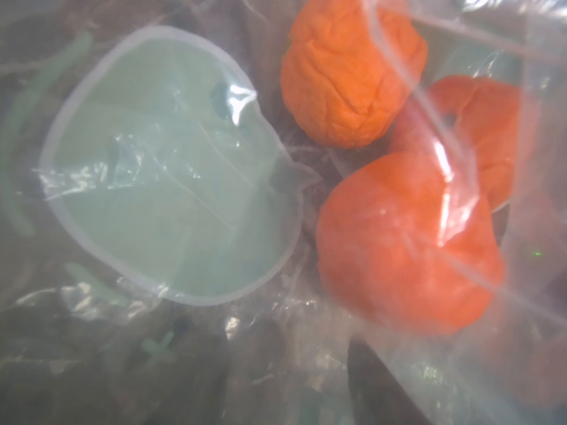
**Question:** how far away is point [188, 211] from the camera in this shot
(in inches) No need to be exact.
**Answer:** 5 inches

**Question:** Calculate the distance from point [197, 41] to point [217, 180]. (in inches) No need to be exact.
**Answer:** 3 inches

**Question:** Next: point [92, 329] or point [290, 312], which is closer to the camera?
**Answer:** Point [92, 329]

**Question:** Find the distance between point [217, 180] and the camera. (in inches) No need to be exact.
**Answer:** 5 inches

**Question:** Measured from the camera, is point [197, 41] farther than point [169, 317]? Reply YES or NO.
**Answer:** YES

